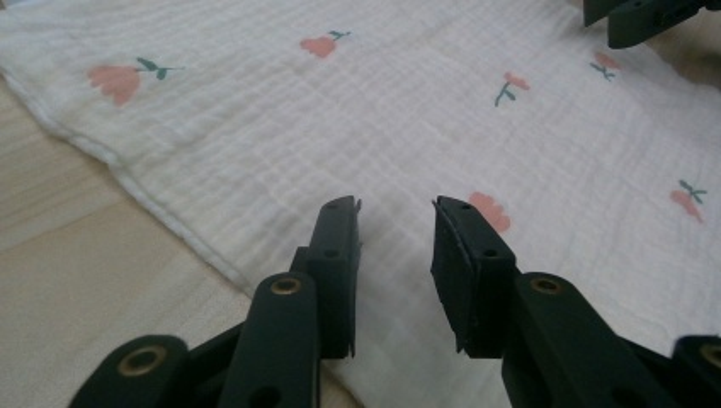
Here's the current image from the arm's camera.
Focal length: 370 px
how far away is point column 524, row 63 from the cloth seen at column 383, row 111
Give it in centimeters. roughly 9.9cm
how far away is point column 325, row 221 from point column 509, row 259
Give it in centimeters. roughly 4.0cm
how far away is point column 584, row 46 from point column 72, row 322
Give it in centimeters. roughly 28.0cm
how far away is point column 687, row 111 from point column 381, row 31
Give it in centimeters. roughly 18.9cm
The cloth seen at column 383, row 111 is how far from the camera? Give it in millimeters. roughly 154mm
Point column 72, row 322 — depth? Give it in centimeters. roughly 9.2cm
